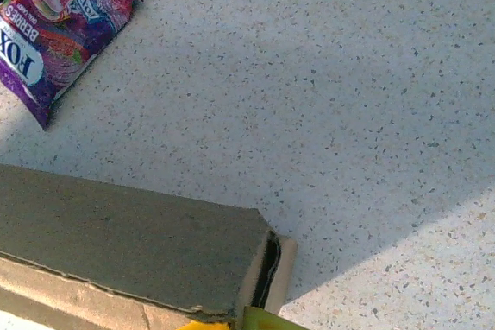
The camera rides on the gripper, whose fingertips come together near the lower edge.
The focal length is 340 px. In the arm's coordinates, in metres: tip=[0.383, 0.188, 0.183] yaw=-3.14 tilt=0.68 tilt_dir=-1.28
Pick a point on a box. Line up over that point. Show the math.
Box: pixel (113, 266)
Going straight down, the gripper lands at: (292, 288)
Gap right in the picture ≈ -0.029 m
Gap up in the picture ≈ 0.016 m
Picture right, in the arm's axes = (cos(yaw), sin(yaw)) = (cos(-3.14), sin(-3.14)) = (-1.000, -0.002)
Picture up, in the arm's axes = (-sin(yaw), cos(yaw)) = (0.002, -1.000)
Move = gap right × picture right + gap up × picture up = -0.029 × (-1.000, -0.002) + 0.016 × (0.002, -1.000) = (0.029, -0.016) m
Target = tip + move = (0.383, 0.188) + (0.029, -0.016) = (0.412, 0.172) m
Length of the move = √(0.029² + (-0.016)²) = 0.033 m
Lined up before moving (within 0.02 m)? 0.033 ≥ 0.02, so no
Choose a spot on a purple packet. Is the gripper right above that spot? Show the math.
Purple packet: pixel (46, 35)
Going straight down, the gripper lands at: (292, 288)
Gap right in the picture ≈ -0.213 m
Gap up in the picture ≈ 0.226 m
Picture right, in the arm's axes = (cos(yaw), sin(yaw)) = (cos(-3.14), sin(-3.14)) = (-1.000, -0.002)
Picture up, in the arm's axes = (-sin(yaw), cos(yaw)) = (0.002, -1.000)
Move = gap right × picture right + gap up × picture up = -0.213 × (-1.000, -0.002) + 0.226 × (0.002, -1.000) = (0.213, -0.226) m
Target = tip + move = (0.383, 0.188) + (0.213, -0.226) = (0.596, -0.038) m
Length of the move = √(0.213² + (-0.226)²) = 0.311 m
Lined up (within 0.02 m)? 0.311 ≥ 0.02, so no
